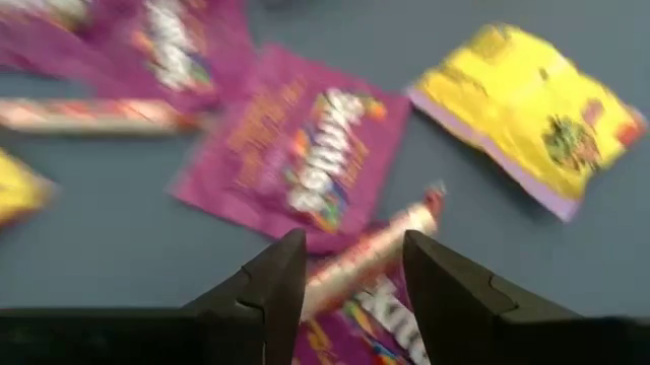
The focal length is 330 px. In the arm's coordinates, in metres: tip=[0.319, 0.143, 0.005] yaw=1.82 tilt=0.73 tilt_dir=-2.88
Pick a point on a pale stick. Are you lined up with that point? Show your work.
Pale stick: at (371, 252)
Spot straight below the gripper: (356, 245)
Offset right in the image ≈ 0.006 m
Offset up in the image ≈ -0.002 m
Image right, in the arm's axes = (cos(yaw), sin(yaw)) = (cos(1.82), sin(1.82)) = (-0.247, 0.969)
Image up, in the arm's axes = (-sin(yaw), cos(yaw)) = (-0.969, -0.247)
Move = offset right × image right + offset up × image up = 0.006 × (-0.247, 0.969) + (-0.002) × (-0.969, -0.247) = (0.000, 0.006) m
Goal = tip + move = (0.319, 0.143) + (0.000, 0.006) = (0.319, 0.149) m
Length of the move = √(0.000² + 0.006²) = 0.006 m
Lined up (within 0.02 m)? 0.006 < 0.02, so yes
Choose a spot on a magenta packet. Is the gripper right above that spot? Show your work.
Magenta packet: at (300, 161)
Spot straight below the gripper: (356, 245)
Offset right in the image ≈ -0.022 m
Offset up in the image ≈ 0.036 m
Image right, in the arm's axes = (cos(yaw), sin(yaw)) = (cos(1.82), sin(1.82)) = (-0.247, 0.969)
Image up, in the arm's axes = (-sin(yaw), cos(yaw)) = (-0.969, -0.247)
Move = offset right × image right + offset up × image up = -0.022 × (-0.247, 0.969) + 0.036 × (-0.969, -0.247) = (-0.029, -0.030) m
Goal = tip + move = (0.319, 0.143) + (-0.029, -0.030) = (0.290, 0.113) m
Length of the move = √((-0.029)² + (-0.030)²) = 0.042 m
Lined up (within 0.02 m)? 0.042 ≥ 0.02, so no
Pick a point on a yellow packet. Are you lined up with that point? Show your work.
Yellow packet: at (528, 116)
Spot straight below the gripper: (356, 245)
Offset right in the image ≈ 0.075 m
Offset up in the image ≈ 0.056 m
Image right, in the arm's axes = (cos(yaw), sin(yaw)) = (cos(1.82), sin(1.82)) = (-0.247, 0.969)
Image up, in the arm's axes = (-sin(yaw), cos(yaw)) = (-0.969, -0.247)
Move = offset right × image right + offset up × image up = 0.075 × (-0.247, 0.969) + 0.056 × (-0.969, -0.247) = (-0.073, 0.059) m
Goal = tip + move = (0.319, 0.143) + (-0.073, 0.059) = (0.246, 0.202) m
Length of the move = √((-0.073)² + 0.059²) = 0.094 m
Lined up (within 0.02 m)? 0.094 ≥ 0.02, so no
